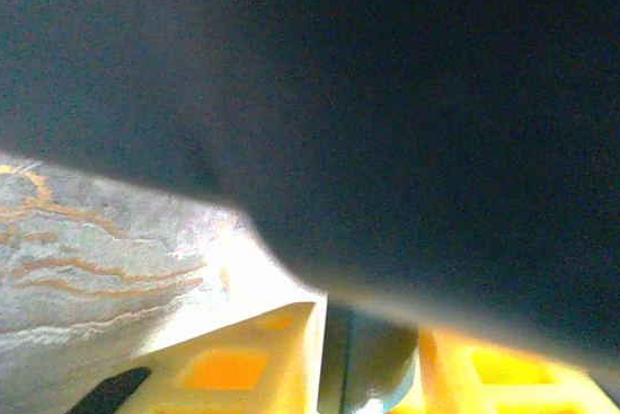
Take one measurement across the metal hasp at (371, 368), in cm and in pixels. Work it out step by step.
Real size ≈ 1.8 cm
Opposite edges: (321, 364), (413, 373)
Apparent size = √((413 − 321)² + (373 − 364)²) = 92 px
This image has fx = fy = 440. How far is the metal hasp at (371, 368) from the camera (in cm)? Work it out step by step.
Distance = focal length × real size / apparent size = 440 × 1.8 / 92 = 8.6 cm
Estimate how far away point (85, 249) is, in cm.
7.4
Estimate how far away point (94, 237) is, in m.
0.075
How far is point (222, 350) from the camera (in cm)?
7.0
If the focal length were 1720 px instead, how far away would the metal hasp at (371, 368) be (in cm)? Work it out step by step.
Distance = focal length × real size / apparent size = 1720 × 1.8 / 92 = 33.7 cm
